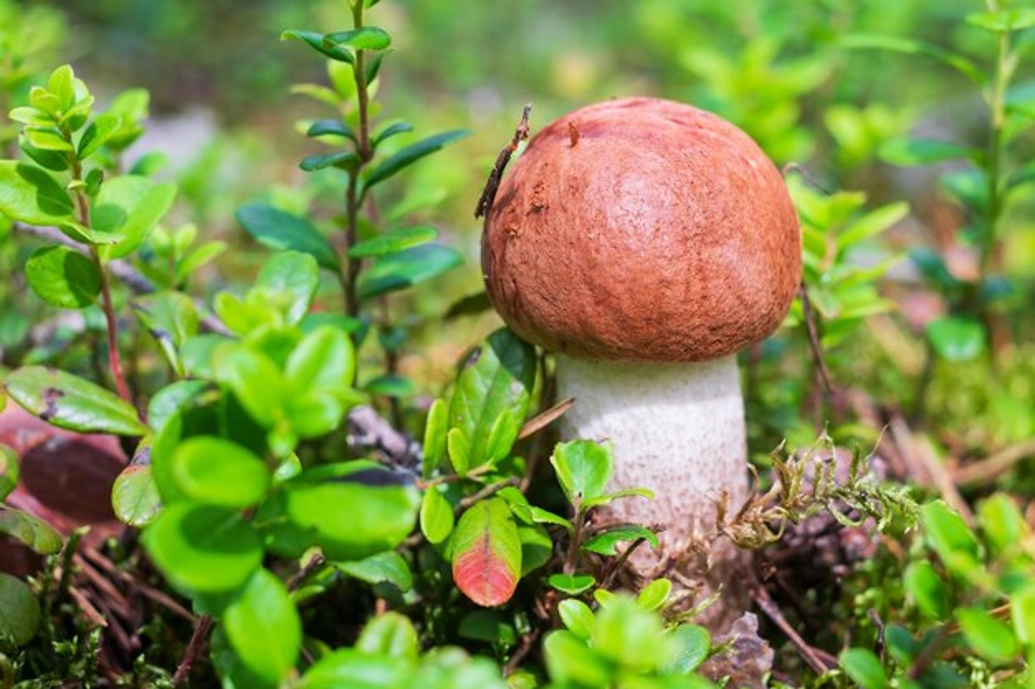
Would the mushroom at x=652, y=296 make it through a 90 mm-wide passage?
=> yes
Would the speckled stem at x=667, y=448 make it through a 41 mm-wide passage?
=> yes
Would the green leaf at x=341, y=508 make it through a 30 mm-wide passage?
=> yes
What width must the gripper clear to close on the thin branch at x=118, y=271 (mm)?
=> 4
